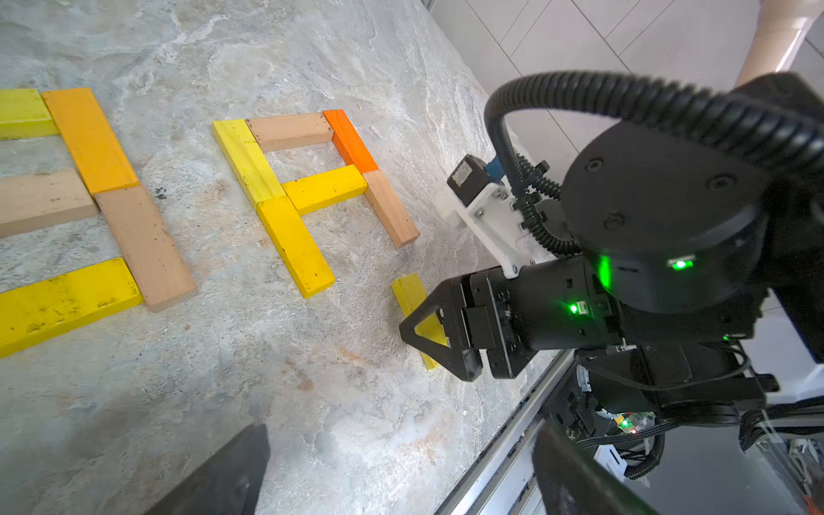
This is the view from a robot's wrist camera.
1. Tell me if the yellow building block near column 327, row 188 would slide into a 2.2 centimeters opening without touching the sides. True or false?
False.
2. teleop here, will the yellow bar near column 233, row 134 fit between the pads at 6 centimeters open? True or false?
True.
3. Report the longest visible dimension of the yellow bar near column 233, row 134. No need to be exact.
Roughly 9 centimeters.
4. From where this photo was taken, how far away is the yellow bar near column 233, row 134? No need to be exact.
Roughly 27 centimeters.
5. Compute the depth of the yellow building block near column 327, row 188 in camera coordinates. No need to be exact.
Roughly 30 centimeters.
